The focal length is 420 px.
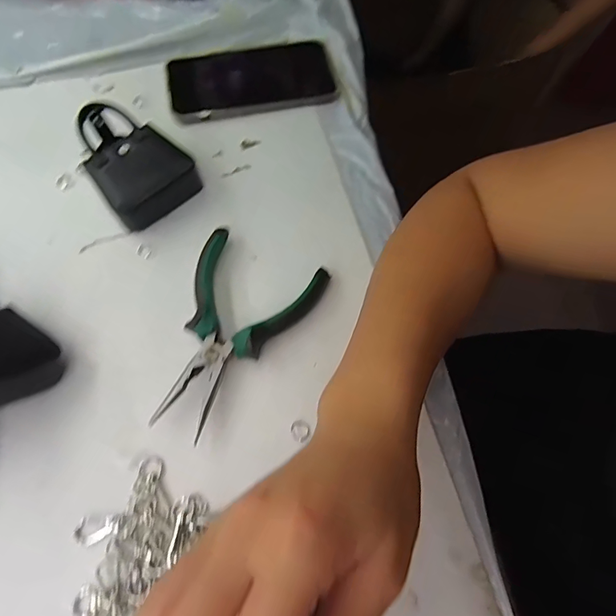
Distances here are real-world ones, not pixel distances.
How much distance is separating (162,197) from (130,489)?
0.217 meters

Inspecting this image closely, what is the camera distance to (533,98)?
114.5 cm

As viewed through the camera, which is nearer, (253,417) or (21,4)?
(253,417)

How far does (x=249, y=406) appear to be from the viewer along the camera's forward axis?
29.0cm

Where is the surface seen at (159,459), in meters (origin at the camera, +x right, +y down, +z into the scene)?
(-0.098, 0.100, 0.276)

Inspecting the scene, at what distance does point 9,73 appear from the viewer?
419 millimetres

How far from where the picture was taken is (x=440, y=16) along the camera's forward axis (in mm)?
1077

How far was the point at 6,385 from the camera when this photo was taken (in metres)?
0.262

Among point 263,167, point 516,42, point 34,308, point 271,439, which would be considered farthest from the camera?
point 516,42

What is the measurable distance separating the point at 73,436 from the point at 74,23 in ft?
1.474

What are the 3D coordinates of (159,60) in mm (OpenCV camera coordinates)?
(-151, -252, 427)

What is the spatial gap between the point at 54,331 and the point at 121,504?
132 mm

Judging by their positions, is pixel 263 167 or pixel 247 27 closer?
pixel 263 167

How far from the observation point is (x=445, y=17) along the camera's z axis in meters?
1.048

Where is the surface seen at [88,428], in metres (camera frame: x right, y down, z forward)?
(-0.149, 0.081, 0.283)

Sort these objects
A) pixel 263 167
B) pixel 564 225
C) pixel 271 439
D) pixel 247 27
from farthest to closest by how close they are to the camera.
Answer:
pixel 247 27 → pixel 263 167 → pixel 271 439 → pixel 564 225

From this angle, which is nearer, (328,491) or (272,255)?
(328,491)

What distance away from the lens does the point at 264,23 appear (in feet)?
1.463

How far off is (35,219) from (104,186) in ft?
0.263

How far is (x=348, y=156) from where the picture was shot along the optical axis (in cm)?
37.7

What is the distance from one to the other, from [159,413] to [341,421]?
5.78 inches

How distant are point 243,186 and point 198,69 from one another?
0.466ft

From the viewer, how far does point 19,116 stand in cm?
40.1
